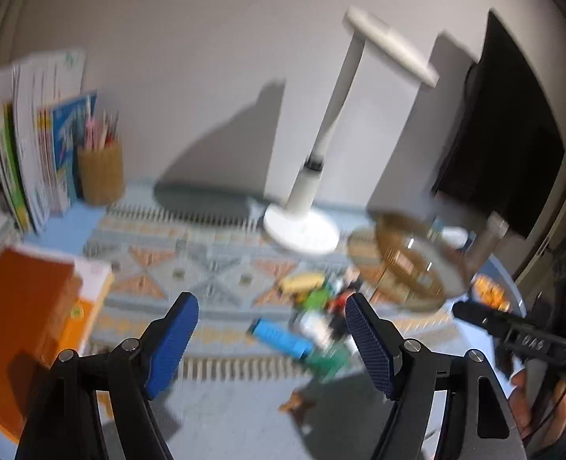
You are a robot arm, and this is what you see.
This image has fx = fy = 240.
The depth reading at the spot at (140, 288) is 275mm.
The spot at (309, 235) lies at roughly 455mm from the camera.
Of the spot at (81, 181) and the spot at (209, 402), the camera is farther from the spot at (81, 181).
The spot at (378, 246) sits 451mm from the camera.
